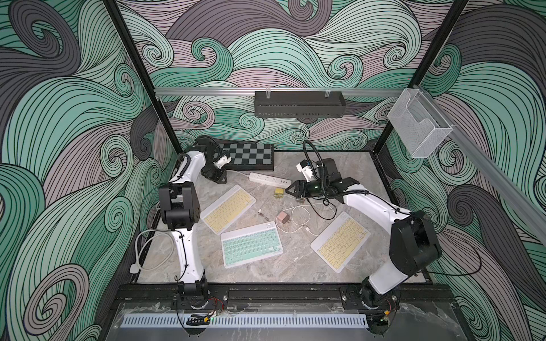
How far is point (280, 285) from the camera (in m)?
0.782
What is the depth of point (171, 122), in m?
1.128
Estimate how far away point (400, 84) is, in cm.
96.6
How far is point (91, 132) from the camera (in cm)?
66.1
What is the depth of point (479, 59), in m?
0.676
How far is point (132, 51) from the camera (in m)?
0.825
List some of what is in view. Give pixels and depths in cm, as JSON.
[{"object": "green wireless keyboard", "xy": [241, 245], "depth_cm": 87.7}, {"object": "black base rail", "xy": [123, 296], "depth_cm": 75.9}, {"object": "white slotted cable duct", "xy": [129, 320], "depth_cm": 71.3}]
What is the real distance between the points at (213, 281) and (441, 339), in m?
0.809
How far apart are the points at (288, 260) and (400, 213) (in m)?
0.496
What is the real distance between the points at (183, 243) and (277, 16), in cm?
84.5
